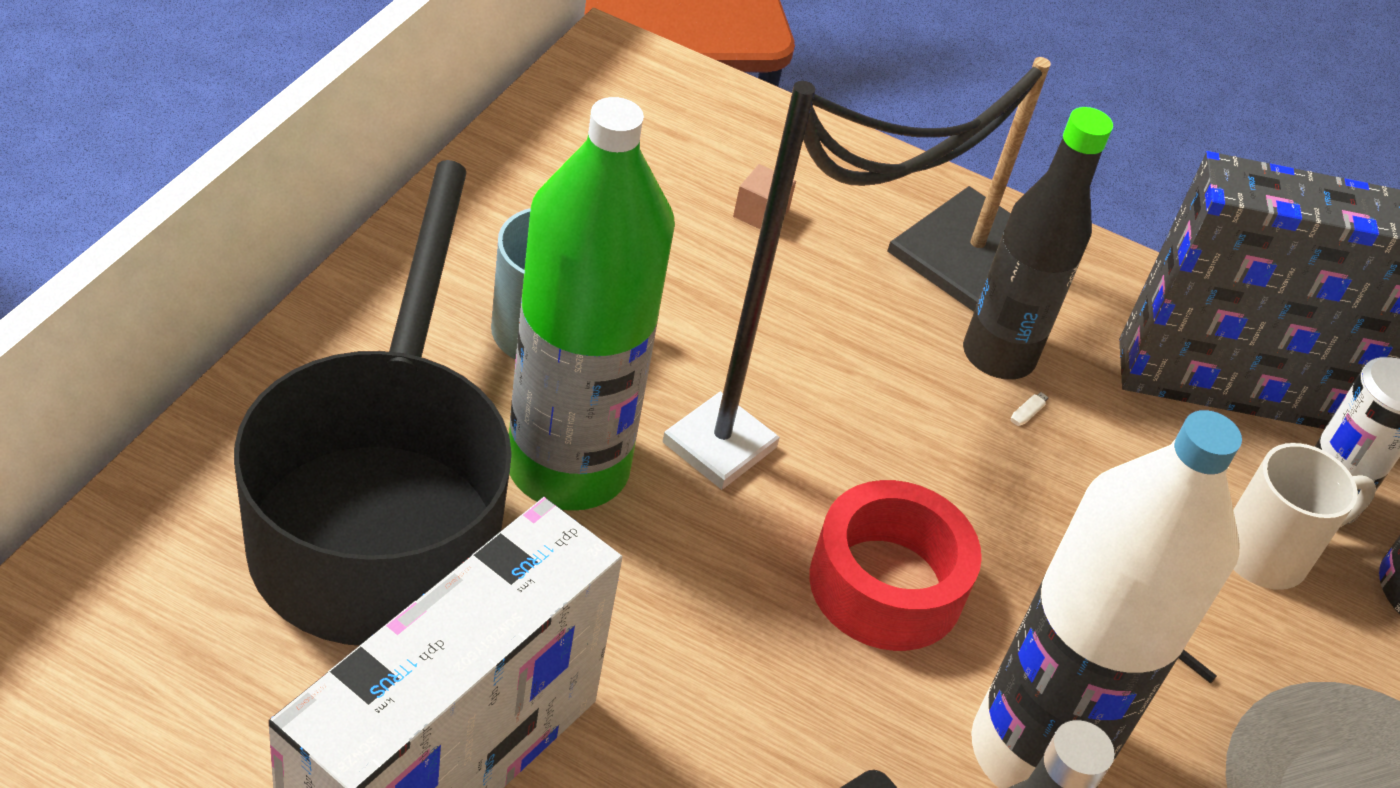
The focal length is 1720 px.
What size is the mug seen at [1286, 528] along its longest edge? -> Around 10cm.
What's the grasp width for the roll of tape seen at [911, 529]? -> Around 10cm.
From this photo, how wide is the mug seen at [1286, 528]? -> Around 7cm.
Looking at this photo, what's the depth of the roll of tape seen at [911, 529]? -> Around 119cm.
